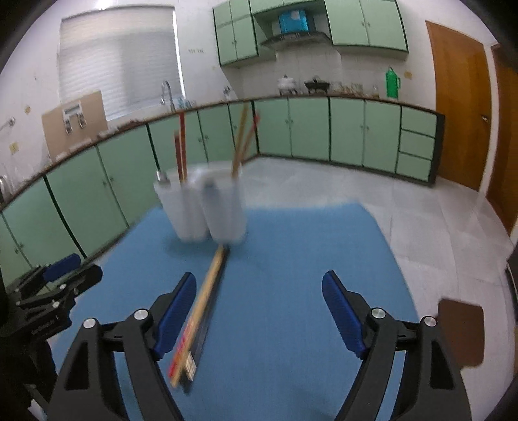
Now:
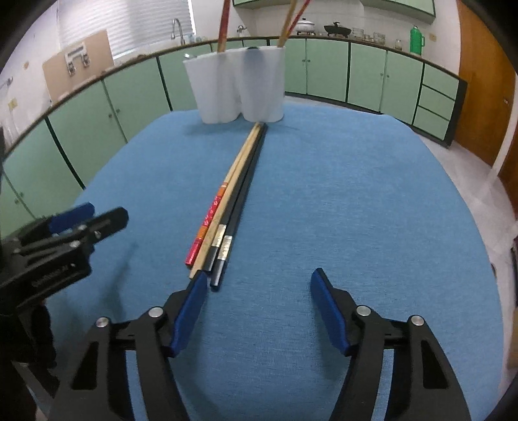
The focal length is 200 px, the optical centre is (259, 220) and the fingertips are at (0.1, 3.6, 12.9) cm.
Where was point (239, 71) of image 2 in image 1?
[202, 203]
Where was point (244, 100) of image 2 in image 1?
[210, 225]
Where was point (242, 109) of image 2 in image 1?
[210, 231]
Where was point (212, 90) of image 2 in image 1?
[182, 216]
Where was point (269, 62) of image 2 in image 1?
[226, 195]
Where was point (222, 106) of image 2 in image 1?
[192, 228]
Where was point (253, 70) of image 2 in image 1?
[213, 201]
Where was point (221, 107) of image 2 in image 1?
[192, 229]
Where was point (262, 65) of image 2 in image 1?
[219, 198]
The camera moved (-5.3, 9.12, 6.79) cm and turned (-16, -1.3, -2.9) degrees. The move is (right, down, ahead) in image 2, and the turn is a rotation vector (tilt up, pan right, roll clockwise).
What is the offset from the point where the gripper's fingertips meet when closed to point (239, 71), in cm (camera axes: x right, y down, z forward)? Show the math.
In image 1: (202, 203)
Lens distortion: too large to triangulate
Estimated depth ≈ 22.0 cm
Right of the camera ≈ -2.7 cm
Down from the camera ≈ -20.7 cm
Offset = (right, down, depth) − fingertips = (-2.7, -20.7, 22.0) − (0.1, 3.6, 12.9) = (-2.8, -24.3, 9.1) cm
Between the fingers? no
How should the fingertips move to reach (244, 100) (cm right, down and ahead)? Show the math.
In image 1: (210, 225)
Lens distortion: too large to triangulate
Estimated depth ≈ 26.1 cm
Right of the camera ≈ -2.2 cm
Down from the camera ≈ -18.0 cm
Offset = (right, down, depth) − fingertips = (-2.2, -18.0, 26.1) − (0.1, 3.6, 12.9) = (-2.3, -21.6, 13.2) cm
Between the fingers? no
